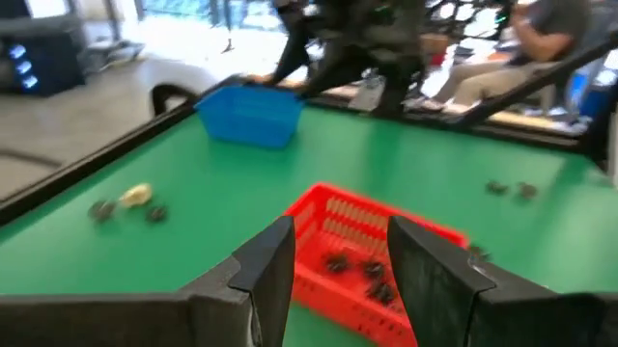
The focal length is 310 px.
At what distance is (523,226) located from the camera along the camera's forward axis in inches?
14.76

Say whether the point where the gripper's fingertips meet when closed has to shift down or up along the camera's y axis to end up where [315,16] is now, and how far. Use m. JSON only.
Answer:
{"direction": "up", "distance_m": 0.202}

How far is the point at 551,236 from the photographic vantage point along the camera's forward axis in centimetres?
36.4

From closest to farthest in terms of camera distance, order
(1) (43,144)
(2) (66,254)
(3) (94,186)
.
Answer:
(2) (66,254), (3) (94,186), (1) (43,144)

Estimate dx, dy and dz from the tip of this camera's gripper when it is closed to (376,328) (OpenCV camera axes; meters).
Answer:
(0.036, 0.092, 0.116)

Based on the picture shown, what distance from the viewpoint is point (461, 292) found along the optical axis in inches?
2.46

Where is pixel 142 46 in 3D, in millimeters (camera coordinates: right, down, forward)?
(-1997, -1524, 3648)

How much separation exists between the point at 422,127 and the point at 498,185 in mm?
209

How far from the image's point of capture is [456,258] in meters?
0.07

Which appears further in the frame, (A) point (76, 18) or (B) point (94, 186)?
(A) point (76, 18)

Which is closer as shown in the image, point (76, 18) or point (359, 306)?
point (359, 306)

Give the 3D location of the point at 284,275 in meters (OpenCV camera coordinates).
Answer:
(-0.008, 0.027, 0.086)

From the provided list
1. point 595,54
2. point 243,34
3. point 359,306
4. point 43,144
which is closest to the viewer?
point 359,306

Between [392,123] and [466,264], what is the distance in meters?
0.58

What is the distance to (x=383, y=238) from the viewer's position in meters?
0.31

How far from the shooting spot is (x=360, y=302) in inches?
8.55

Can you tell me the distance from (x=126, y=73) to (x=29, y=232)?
11.259 feet

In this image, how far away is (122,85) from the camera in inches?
112.45

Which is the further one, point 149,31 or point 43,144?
point 149,31

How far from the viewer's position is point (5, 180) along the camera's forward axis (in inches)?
62.82

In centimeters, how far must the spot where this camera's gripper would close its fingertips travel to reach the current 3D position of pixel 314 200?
20.6

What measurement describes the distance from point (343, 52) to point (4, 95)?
3.33 meters

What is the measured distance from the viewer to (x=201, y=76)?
10.437ft

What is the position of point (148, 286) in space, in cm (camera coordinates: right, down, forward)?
(-14.1, 9.6, 26.7)

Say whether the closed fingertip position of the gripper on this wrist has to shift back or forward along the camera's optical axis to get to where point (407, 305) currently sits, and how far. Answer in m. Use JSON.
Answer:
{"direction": "back", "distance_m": 0.021}

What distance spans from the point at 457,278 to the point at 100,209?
381mm

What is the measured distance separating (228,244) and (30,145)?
2.29m
